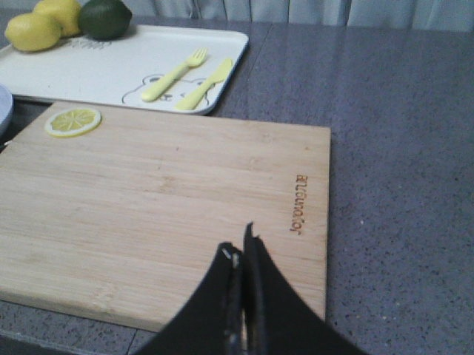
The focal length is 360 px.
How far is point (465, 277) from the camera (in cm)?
26.8
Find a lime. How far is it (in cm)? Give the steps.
Location: (104, 18)
Opposite edges: (78, 19), (130, 19)
Apparent span = 130 − 78 = 52 px
Actual span ≈ 8.4 cm
Depth = focal length × actual span ÷ apparent span = 360 × 8.4 ÷ 52 = 58.2 cm
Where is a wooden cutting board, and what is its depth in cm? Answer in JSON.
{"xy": [117, 214], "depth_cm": 30.3}
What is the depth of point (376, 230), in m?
0.304
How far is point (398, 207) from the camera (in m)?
0.323
